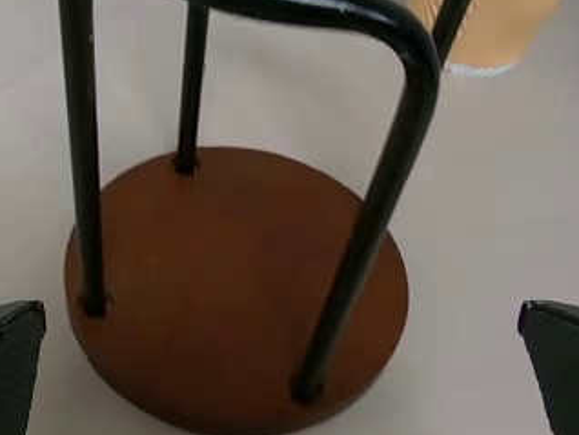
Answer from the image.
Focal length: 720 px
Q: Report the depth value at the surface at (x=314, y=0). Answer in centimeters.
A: It's roughly 10.0 centimeters from the lens.
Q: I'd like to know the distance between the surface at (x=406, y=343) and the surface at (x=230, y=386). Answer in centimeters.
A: Estimated: 6.1 centimeters.
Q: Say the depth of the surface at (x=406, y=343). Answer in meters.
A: Around 0.226 meters.
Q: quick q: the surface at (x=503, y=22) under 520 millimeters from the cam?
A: Yes.
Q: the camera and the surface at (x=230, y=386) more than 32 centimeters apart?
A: No.
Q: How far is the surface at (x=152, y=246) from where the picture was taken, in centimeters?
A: Looks like 22.5 centimeters.
